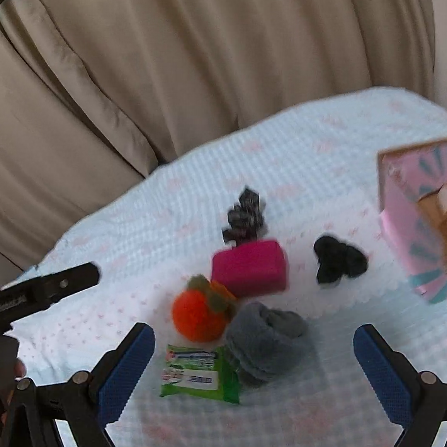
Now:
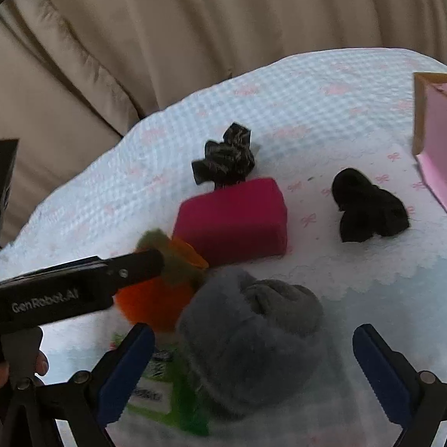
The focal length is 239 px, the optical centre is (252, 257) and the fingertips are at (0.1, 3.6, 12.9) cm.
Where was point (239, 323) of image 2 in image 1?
[260, 332]
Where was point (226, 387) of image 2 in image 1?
[254, 364]
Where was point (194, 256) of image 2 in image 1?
[227, 293]
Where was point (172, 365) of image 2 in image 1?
[217, 360]
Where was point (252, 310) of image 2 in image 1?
[266, 324]
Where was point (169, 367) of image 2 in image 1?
[215, 362]
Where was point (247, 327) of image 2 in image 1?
[264, 334]
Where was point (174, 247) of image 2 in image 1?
[213, 288]
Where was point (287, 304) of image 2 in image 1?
[284, 321]
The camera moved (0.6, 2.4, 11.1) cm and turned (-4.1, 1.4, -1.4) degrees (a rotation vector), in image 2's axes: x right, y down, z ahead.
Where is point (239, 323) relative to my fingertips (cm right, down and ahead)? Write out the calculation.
In image 1: (260, 332)
Lens distortion: small
Without the rotation = (260, 332) rotated by (4.1, -1.4, 1.4) degrees = (252, 314)
Parallax in x = 252 - 239 = 13 px
Pixels from centre = 252 - 252 = 0 px
Depth = (focal length * move right - pixels from centre * move ahead) / parallax = (239 * 0.6 - 0 * 11.1) / 13 = (143.4 - 0) / 13 = 143.4 / 13 = 11.0 cm
Right of the camera = (x - centre x) * depth / focal length = (239 - 252) * 11.0 / 239 = -0.6 cm
Down from the camera = (y - centre y) * depth / focal length = (323 - 257) * 11.0 / 239 = 3.0 cm
From the fingertips = (right, down, depth) - fingertips = (-0.6, 3.0, 11.0) - (0.1, 3.6, 12.9) = (-0.7, -0.6, -1.9) cm
Would closing now pinch that exact spot? maybe
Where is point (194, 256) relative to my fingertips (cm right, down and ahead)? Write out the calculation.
In image 1: (227, 293)
Lens distortion: small
Without the rotation = (227, 293) rotated by (4.1, -1.4, 1.4) degrees = (221, 275)
Parallax in x = 221 - 194 = 27 px
Pixels from centre = 221 - 252 = -31 px
Depth = (focal length * move right - pixels from centre * move ahead) / parallax = (239 * 0.6 - (-31) * 11.1) / 27 = (143.4 - (-344.1)) / 27 = 487.5 / 27 = 18.1 cm
Right of the camera = (x - centre x) * depth / focal length = (194 - 252) * 18.1 / 239 = -4.4 cm
Down from the camera = (y - centre y) * depth / focal length = (256 - 257) * 18.1 / 239 = -0.1 cm
From the fingertips = (right, down, depth) - fingertips = (-4.4, -0.1, 18.1) - (0.1, 3.6, 12.9) = (-4.5, -3.7, 5.2) cm
Would closing now pinch that exact spot? no
